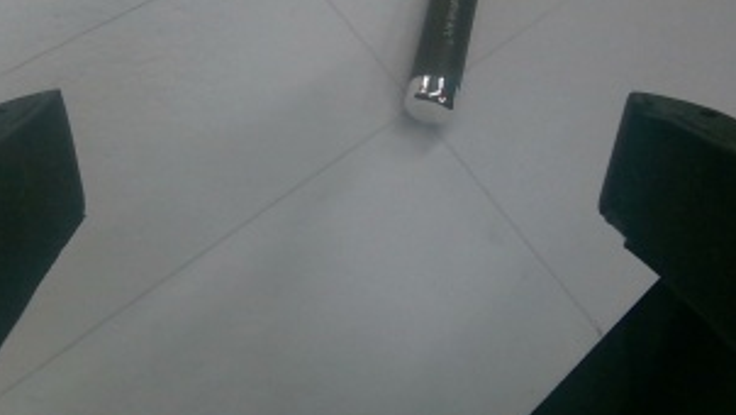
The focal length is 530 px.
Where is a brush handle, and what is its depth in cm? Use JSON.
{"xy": [437, 69], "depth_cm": 19.4}
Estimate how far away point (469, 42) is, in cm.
22.2
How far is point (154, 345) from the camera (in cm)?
16.6
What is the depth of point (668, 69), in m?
0.234
